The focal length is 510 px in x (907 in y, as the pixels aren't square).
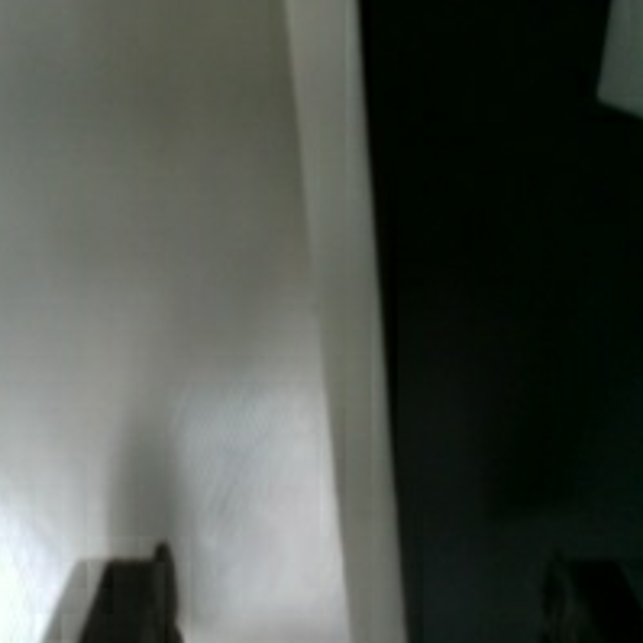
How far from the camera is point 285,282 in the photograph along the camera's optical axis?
3.70 inches

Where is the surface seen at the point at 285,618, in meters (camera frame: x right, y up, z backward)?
(-0.007, -0.035, -0.106)

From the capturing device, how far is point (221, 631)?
0.106m

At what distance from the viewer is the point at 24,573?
0.102 meters

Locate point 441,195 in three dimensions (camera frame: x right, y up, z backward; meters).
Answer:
(0.022, 0.013, -0.093)

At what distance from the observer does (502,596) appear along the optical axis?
10.8 centimetres

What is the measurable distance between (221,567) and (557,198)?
7.6cm

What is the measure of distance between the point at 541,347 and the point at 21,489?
10.1 centimetres

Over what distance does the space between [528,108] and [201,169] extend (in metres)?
0.058

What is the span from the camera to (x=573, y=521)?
0.346 ft

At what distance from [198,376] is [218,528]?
0.018 metres

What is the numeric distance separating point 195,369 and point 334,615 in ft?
0.134

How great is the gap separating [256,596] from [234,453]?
0.019 metres

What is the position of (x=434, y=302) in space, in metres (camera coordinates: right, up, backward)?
(0.021, 0.002, -0.096)

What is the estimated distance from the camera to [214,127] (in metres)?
0.089

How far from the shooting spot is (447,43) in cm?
8.8

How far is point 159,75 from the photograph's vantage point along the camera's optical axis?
3.43 inches

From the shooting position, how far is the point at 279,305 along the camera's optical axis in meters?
0.095
